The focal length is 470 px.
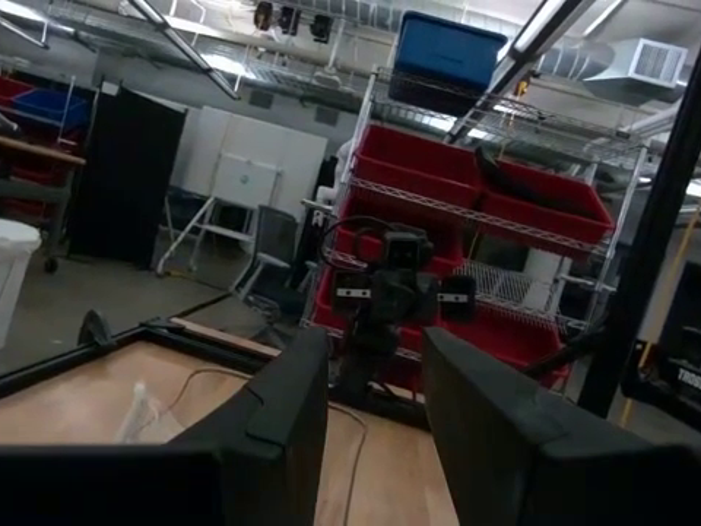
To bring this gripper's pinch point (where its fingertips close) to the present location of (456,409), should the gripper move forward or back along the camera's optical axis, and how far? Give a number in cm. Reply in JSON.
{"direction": "back", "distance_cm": 2.5}

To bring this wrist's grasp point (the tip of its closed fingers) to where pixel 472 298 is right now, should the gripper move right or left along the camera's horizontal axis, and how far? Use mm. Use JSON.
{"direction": "right", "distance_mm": 155}

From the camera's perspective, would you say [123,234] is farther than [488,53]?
Yes

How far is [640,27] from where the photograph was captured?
316.6 cm

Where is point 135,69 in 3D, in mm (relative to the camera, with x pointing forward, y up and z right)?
(5232, 2186, -2435)

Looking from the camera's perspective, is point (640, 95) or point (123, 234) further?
point (123, 234)

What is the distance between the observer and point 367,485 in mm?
542

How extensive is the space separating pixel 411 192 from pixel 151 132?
3.590 m

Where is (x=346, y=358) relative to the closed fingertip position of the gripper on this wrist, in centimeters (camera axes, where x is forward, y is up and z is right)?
(67.1, -13.8, -1.2)

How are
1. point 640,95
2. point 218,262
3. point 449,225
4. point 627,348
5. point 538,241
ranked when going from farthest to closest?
point 218,262 → point 640,95 → point 449,225 → point 538,241 → point 627,348

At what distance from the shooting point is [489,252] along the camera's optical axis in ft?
8.832

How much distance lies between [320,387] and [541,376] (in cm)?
74.5

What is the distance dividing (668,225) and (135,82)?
5.731m

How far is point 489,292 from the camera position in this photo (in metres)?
2.717

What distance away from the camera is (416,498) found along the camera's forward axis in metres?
0.545

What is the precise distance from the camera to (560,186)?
7.308 ft

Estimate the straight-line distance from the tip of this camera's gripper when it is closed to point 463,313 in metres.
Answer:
0.544

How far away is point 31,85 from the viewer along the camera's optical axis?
168.00 inches

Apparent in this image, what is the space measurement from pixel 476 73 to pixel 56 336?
262.3cm

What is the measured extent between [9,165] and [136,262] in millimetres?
1554

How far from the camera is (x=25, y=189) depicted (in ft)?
11.398

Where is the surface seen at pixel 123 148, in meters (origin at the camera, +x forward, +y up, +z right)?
(4.535, 1.123, -2.226)

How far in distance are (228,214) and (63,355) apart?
196.37 inches

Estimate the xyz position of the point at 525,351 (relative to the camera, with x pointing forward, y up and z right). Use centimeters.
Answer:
(233.5, -43.2, 85.0)

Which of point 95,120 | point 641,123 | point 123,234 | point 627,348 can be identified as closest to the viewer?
point 627,348

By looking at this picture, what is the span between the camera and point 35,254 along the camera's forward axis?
3951 millimetres

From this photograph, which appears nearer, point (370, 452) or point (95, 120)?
point (370, 452)
